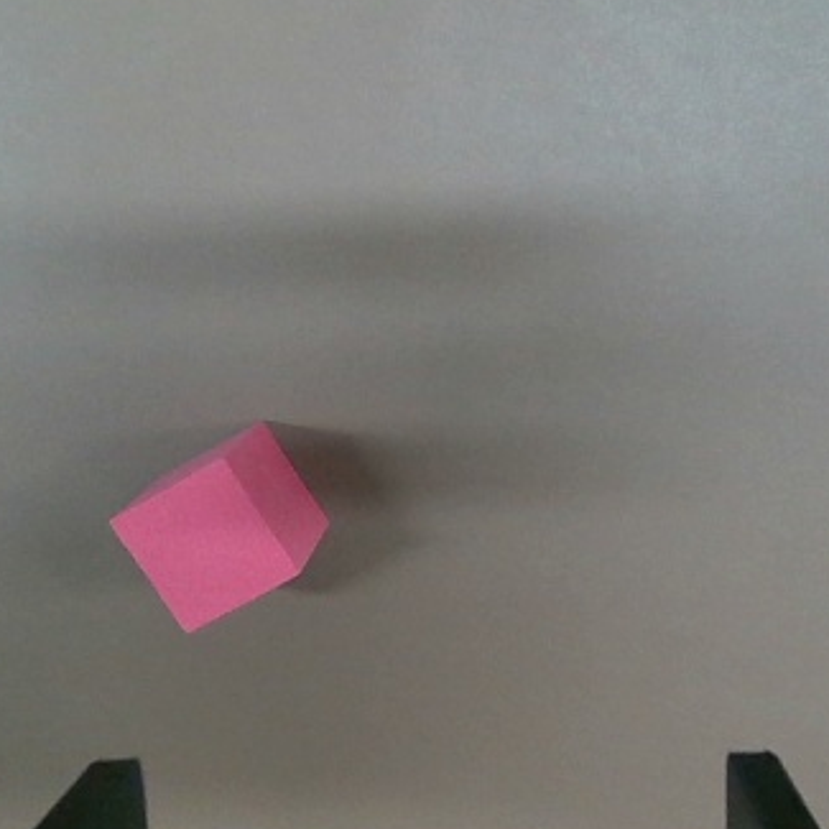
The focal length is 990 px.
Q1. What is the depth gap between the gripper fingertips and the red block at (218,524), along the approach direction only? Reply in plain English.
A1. The remaining forward travel before the fingers are even with the red block at (218,524) is 25.0 cm.

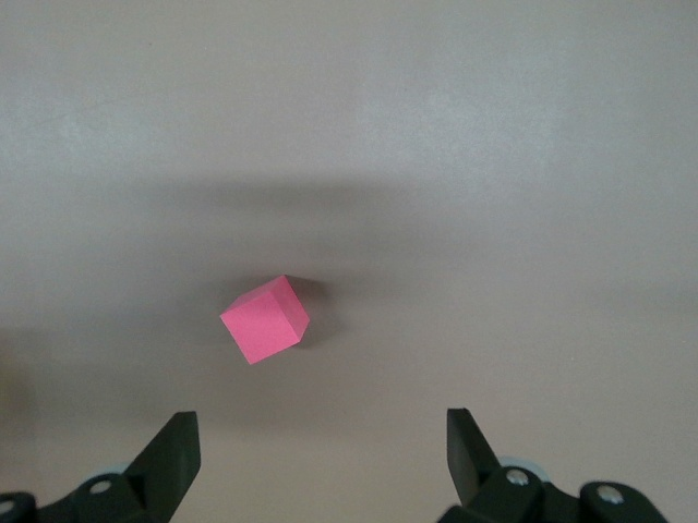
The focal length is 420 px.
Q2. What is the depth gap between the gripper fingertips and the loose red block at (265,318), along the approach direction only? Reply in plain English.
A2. The remaining forward travel before the fingers are even with the loose red block at (265,318) is 25.1 cm.

